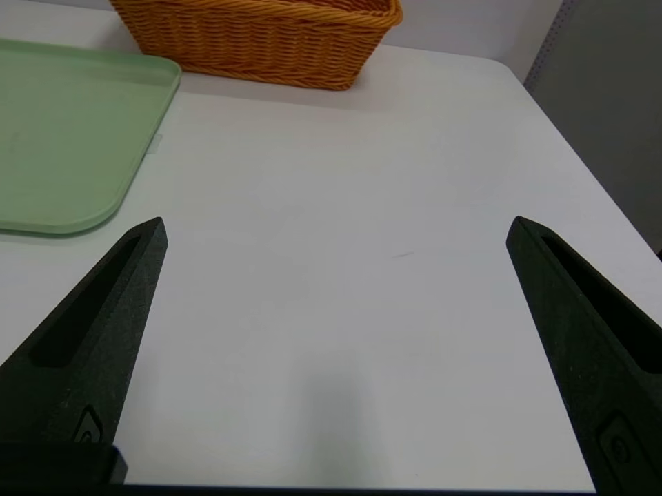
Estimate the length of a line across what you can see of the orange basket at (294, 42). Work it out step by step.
Real size ~ 24.1 cm
Edges: (138, 44), (377, 44)
Size in pixels = 377 - 138 = 239 px
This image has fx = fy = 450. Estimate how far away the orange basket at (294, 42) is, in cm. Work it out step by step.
Distance = focal length * real size / size in pixels = 450 * 24.1 / 239 = 45.4 cm
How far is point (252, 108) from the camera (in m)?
0.43
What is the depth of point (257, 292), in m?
0.27
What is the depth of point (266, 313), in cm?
25.7
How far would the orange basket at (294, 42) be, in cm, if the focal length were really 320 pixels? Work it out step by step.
Distance = focal length * real size / size in pixels = 320 * 24.1 / 239 = 32.3 cm
